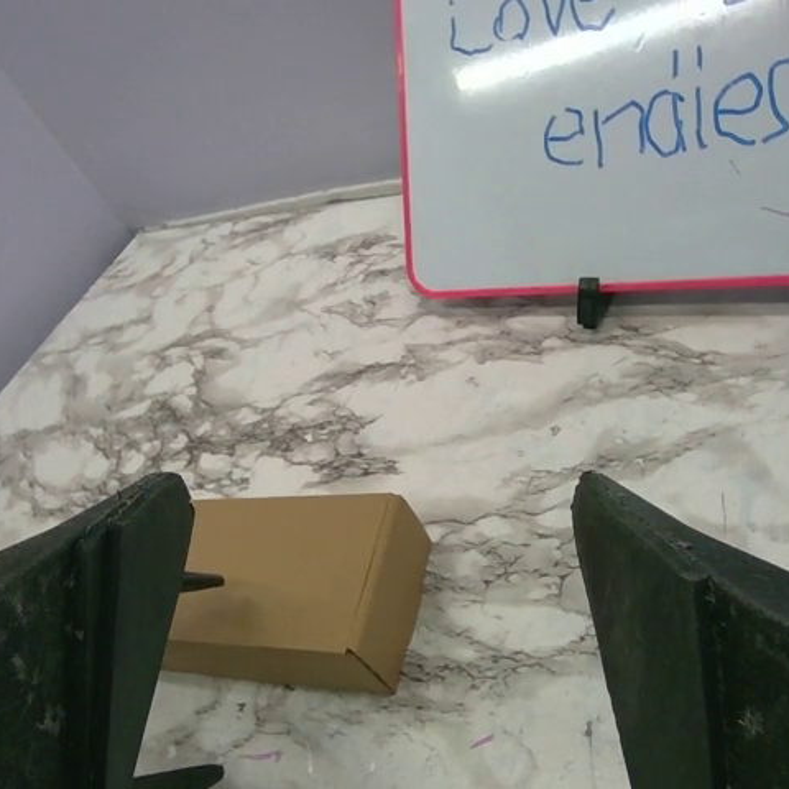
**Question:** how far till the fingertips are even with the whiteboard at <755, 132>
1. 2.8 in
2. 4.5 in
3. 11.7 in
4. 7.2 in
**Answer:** 3

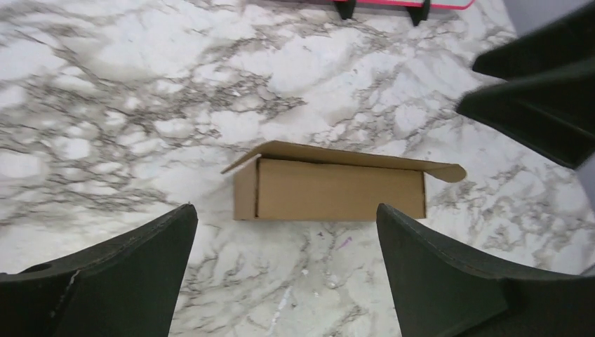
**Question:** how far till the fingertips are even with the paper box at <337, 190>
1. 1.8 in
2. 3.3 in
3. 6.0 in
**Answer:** 2

